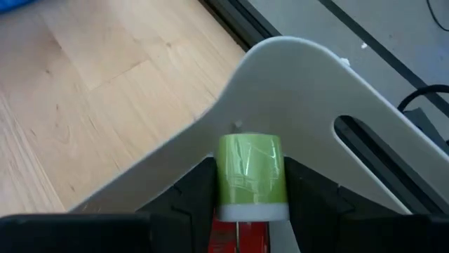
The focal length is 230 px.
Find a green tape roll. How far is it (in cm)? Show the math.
Pixel: (250, 157)
Endpoints: (250, 133), (253, 220)
Span in the image = √((253 - 250)² + (220 - 133)²) = 87 px
True span ≈ 3.3 cm
Distance from the camera = focal length × true span / span in the image = 230 × 3.3 / 87 = 8.7 cm
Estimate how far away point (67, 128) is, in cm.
14.6
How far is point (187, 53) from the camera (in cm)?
16.5
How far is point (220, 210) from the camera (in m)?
0.088
